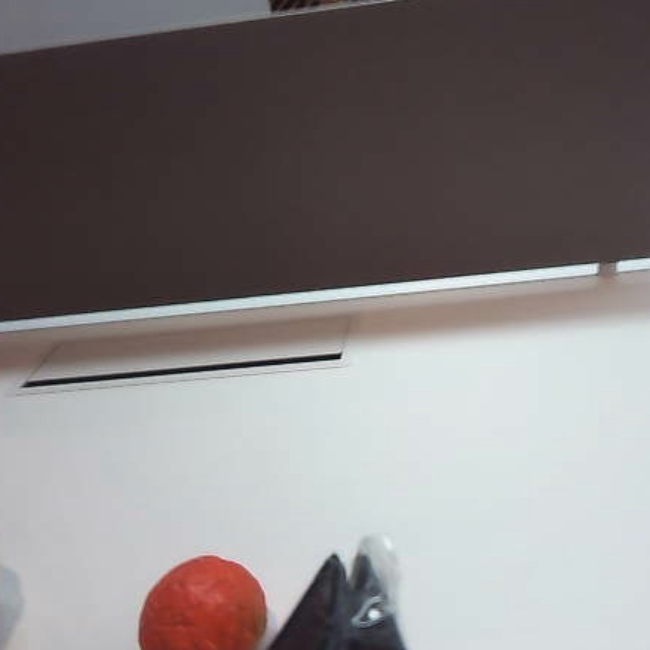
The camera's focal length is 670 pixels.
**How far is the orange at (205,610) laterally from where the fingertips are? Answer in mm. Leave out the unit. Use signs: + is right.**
-119

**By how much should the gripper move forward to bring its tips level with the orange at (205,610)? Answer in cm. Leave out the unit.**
18.1

